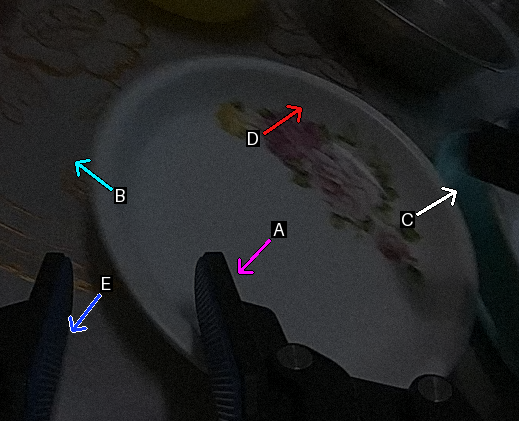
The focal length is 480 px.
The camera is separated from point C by 22.2 centimetres.
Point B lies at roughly 17.1 centimetres from the camera.
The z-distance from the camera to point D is 21.5 centimetres.
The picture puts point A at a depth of 16.0 centimetres.
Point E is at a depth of 13.3 centimetres.
